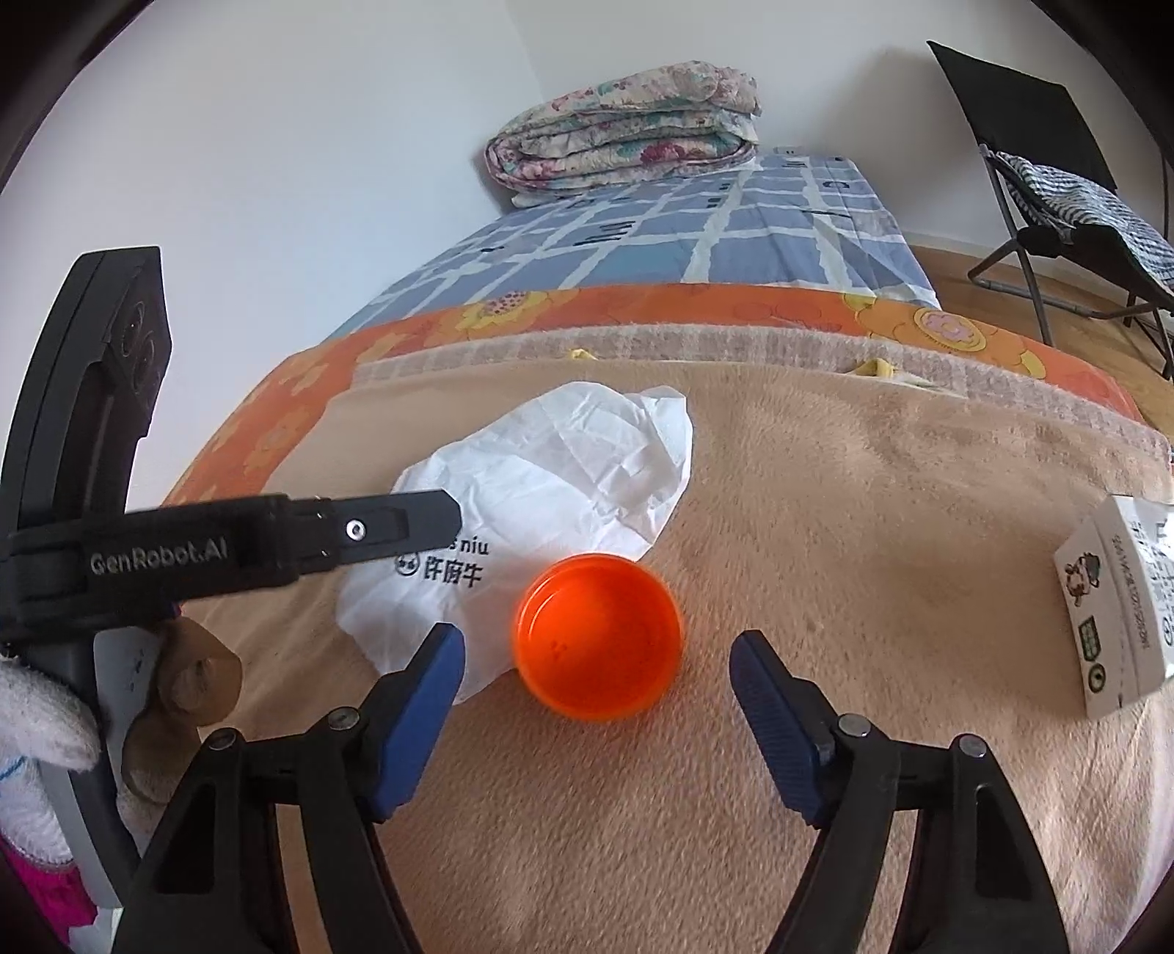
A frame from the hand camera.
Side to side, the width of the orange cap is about 1.9 inches.
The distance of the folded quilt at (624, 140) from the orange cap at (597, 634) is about 48.2 inches.
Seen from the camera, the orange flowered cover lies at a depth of 12.9 inches.
